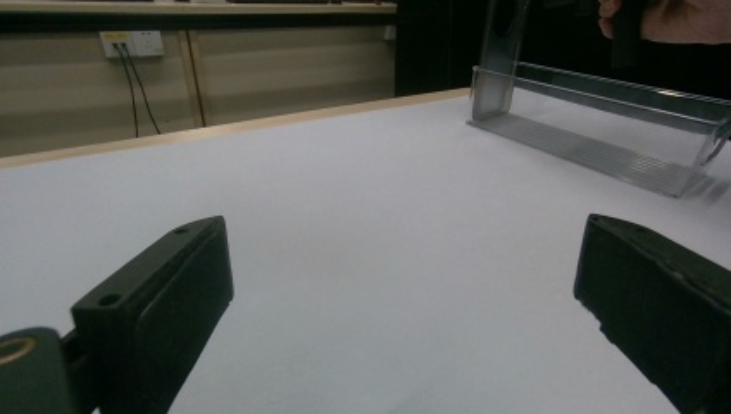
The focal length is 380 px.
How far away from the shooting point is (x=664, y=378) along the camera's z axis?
0.07 m

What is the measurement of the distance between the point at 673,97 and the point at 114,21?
1.10 meters

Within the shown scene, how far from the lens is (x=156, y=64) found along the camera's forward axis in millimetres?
1290

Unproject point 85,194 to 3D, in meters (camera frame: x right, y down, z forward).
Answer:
(-0.234, -0.011, 0.309)

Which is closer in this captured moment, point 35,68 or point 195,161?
point 195,161

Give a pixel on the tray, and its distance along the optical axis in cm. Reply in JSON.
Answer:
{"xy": [593, 145], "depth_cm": 38.3}

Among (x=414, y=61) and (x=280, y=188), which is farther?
(x=414, y=61)

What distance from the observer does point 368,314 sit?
21.2cm

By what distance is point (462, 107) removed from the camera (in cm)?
55.9

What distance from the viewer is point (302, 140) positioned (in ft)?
1.39

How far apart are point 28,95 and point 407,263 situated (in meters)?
1.41

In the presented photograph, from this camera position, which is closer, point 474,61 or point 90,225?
point 90,225

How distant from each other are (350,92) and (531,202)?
1641 mm

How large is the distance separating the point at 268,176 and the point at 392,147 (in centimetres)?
14.6

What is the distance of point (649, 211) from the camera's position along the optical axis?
1.068ft

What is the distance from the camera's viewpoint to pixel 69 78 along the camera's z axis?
1161 mm

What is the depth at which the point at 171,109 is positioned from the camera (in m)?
1.38

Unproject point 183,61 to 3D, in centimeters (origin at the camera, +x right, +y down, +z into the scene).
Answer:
(-65.6, -52.6, 133.8)
